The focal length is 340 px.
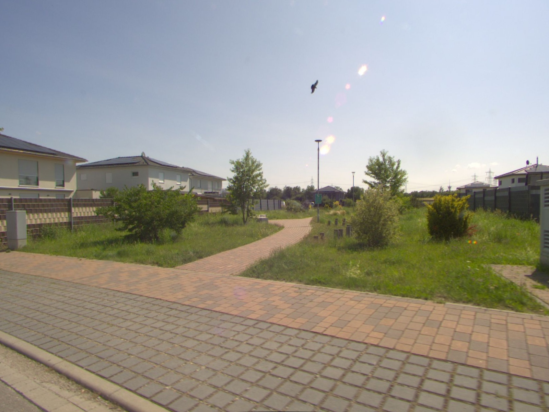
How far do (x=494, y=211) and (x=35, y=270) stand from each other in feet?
67.7

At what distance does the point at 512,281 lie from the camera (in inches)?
221

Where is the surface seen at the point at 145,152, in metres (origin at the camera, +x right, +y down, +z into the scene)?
(-17.92, -7.10, 47.10)

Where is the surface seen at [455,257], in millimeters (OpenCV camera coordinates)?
(4239, 1167, 7837)

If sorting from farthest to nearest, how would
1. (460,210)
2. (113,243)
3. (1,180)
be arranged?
(1,180)
(113,243)
(460,210)

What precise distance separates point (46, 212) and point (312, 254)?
39.0 ft

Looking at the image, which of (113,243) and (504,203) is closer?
(113,243)

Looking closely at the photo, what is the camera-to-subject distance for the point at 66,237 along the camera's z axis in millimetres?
14164

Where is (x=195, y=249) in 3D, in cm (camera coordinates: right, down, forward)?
(-231, 123, 989)

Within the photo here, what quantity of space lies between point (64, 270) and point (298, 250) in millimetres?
5838

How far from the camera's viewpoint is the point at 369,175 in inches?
918

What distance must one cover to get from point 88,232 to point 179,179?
32.1 m

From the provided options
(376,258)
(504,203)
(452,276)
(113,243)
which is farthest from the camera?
(504,203)

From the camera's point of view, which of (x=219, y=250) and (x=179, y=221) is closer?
(x=219, y=250)

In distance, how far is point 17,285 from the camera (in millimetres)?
6605

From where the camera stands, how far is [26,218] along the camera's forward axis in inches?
483

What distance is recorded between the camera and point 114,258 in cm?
926

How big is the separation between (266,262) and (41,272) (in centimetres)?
523

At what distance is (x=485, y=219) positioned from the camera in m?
16.6

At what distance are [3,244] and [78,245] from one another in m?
4.30

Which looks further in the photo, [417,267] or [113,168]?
[113,168]

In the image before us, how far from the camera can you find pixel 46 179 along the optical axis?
30.6 metres

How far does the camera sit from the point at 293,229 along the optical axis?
63.5 ft
